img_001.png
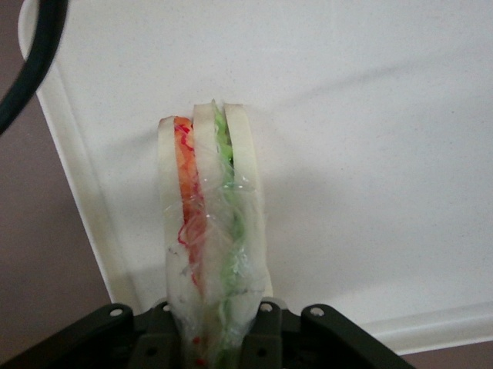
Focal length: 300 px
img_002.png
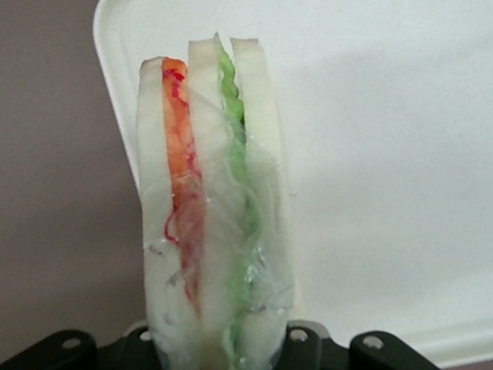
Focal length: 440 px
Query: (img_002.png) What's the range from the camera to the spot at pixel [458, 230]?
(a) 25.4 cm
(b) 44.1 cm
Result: a
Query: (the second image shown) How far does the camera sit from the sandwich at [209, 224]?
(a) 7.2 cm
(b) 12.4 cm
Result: b
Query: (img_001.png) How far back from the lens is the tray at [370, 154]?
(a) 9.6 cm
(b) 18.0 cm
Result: b
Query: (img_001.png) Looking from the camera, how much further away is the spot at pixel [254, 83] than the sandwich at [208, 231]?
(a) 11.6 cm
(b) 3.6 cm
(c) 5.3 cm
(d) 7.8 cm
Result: c
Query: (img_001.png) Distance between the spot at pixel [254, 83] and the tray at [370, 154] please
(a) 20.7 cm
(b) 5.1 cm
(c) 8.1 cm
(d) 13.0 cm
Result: c
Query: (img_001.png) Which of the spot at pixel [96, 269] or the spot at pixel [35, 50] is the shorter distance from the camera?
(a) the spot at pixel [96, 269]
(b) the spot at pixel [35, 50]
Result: b
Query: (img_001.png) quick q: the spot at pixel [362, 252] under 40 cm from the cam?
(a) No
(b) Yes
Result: b
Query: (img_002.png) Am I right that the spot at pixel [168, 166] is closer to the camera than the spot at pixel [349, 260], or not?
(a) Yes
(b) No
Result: a
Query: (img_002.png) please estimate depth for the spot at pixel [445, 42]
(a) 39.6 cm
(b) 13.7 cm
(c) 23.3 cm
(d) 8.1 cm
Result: c
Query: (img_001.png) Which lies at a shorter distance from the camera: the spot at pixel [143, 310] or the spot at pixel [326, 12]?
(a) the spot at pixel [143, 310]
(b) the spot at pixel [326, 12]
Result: b
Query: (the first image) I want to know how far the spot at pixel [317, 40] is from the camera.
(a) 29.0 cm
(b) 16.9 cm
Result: b
